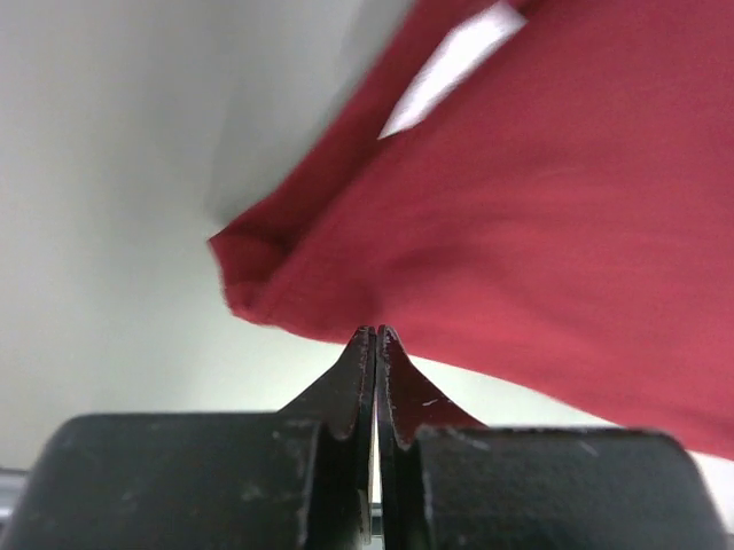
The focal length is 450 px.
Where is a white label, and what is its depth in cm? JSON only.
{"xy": [483, 33], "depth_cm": 11.4}
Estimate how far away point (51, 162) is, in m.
0.125
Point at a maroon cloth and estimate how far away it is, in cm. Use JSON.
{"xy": [539, 235], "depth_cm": 15.5}
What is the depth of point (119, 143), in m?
0.124
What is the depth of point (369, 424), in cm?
7.8
